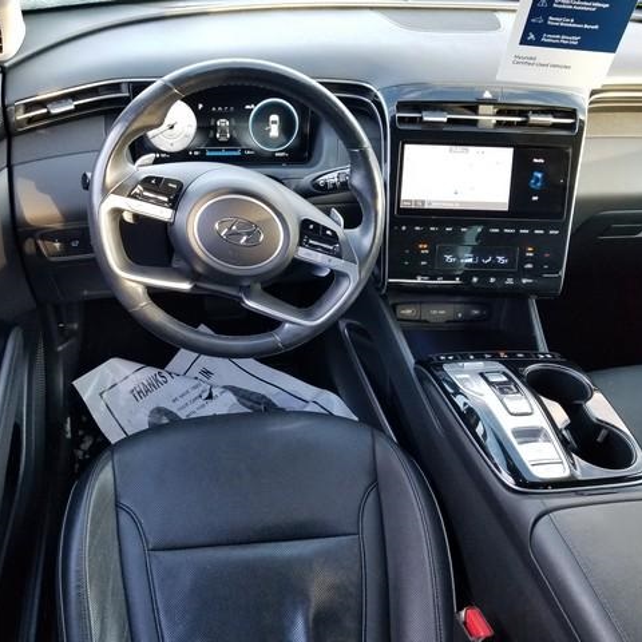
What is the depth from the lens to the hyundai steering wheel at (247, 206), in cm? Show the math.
Edges: (89, 208), (387, 208)
Real size across the line of sight ≈ 38.2 cm
Size in pixels = 387 − 89 = 298 px
Focal length ≈ 640 px
Distance = focal length × real size ÷ size in pixels = 640 × 38.2 ÷ 298 = 82.0 cm
